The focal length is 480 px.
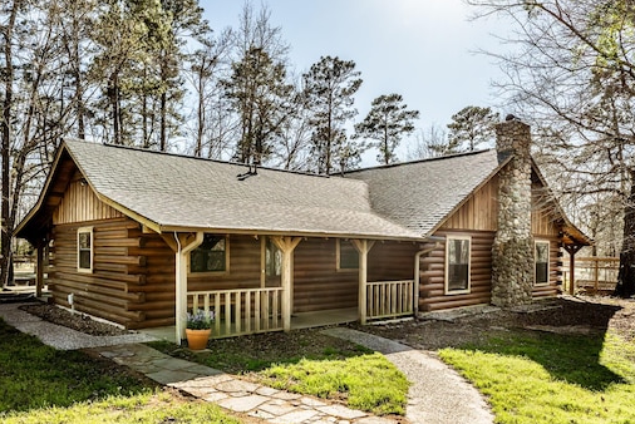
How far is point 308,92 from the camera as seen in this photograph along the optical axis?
29.9 metres

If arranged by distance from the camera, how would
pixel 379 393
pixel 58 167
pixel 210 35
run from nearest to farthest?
1. pixel 379 393
2. pixel 58 167
3. pixel 210 35

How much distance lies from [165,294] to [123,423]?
5724 millimetres

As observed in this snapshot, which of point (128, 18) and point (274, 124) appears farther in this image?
point (274, 124)

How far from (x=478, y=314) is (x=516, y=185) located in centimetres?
435

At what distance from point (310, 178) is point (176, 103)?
1260 centimetres

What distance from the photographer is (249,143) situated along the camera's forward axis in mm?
25601

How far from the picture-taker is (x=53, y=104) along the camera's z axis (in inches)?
859

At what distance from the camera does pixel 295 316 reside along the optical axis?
12.1 meters

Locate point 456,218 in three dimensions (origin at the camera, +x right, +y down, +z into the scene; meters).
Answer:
(3.87, 0.19, 13.57)

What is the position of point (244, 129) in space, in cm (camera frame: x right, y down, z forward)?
(-404, -451, 2638)

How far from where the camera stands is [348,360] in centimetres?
782

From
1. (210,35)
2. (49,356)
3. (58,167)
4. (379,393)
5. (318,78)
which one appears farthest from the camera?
(318,78)

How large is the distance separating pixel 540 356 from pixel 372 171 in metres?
12.2

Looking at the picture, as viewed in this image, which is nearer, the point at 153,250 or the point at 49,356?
the point at 49,356

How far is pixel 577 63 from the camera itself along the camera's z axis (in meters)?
9.58

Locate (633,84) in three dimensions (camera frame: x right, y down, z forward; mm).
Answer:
(6661, -2691, 10332)

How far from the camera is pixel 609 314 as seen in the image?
14024 mm

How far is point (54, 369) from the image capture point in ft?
22.7

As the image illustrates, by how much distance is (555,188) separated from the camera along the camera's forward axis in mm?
13182

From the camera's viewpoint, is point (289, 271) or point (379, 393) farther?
point (289, 271)

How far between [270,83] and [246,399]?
22.6 meters

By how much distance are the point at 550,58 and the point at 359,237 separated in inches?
213
